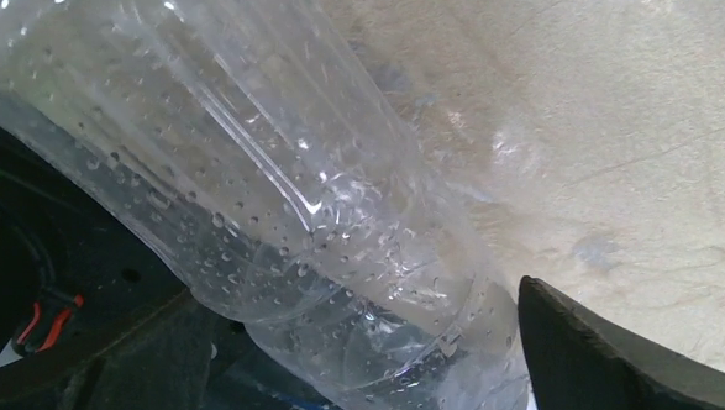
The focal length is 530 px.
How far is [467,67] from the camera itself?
0.143 m

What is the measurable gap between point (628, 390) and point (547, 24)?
0.095m

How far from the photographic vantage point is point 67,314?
193 millimetres

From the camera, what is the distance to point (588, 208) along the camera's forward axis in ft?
0.562

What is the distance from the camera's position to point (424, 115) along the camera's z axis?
0.499ft

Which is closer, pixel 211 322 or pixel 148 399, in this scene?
pixel 148 399

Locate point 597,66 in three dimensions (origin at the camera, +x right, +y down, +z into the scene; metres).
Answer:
(0.065, -0.038, 0.142)

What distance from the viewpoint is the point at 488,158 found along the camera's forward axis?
160mm

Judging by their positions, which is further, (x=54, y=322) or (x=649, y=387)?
(x=54, y=322)

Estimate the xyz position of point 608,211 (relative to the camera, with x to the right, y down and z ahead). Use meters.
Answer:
(0.082, 0.002, 0.172)

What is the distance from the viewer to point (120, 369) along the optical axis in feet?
0.315

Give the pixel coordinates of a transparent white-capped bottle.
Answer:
(272,183)

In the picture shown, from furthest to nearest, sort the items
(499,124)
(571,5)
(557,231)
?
(557,231) > (499,124) > (571,5)

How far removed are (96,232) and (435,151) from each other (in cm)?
10.9

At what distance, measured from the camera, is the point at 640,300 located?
19.8 cm

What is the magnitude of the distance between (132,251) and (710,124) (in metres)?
0.185

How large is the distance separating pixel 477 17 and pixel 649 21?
0.046 metres

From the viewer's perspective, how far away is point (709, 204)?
169 millimetres
